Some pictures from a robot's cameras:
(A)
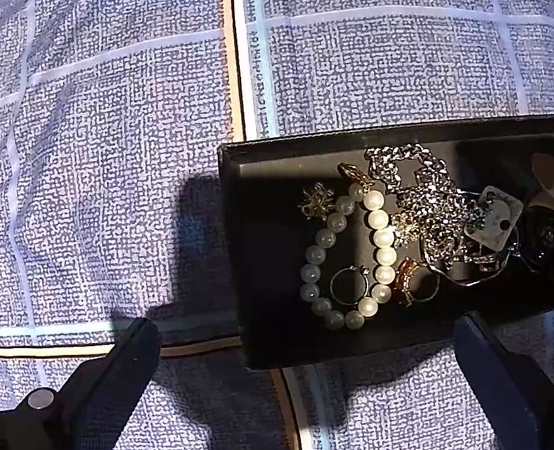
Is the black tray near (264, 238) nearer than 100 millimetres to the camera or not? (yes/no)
no
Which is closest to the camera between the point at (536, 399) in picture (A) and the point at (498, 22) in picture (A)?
the point at (536, 399) in picture (A)
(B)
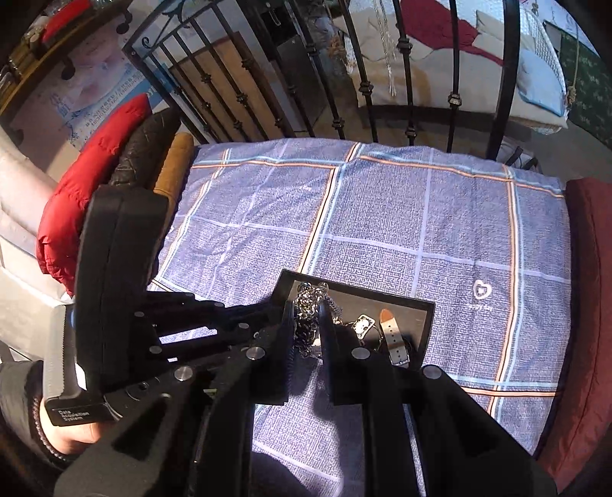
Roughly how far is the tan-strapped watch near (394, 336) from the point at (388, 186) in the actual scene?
241 millimetres
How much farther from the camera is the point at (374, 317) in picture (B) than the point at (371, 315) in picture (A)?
97 millimetres
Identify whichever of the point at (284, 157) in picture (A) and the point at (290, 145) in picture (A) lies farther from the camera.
the point at (284, 157) in picture (A)
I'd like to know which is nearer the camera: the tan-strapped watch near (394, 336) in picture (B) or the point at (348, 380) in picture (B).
the point at (348, 380) in picture (B)
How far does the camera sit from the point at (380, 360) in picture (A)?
191 millimetres
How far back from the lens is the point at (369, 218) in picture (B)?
347 millimetres
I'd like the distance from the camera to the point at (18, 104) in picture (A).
200 millimetres
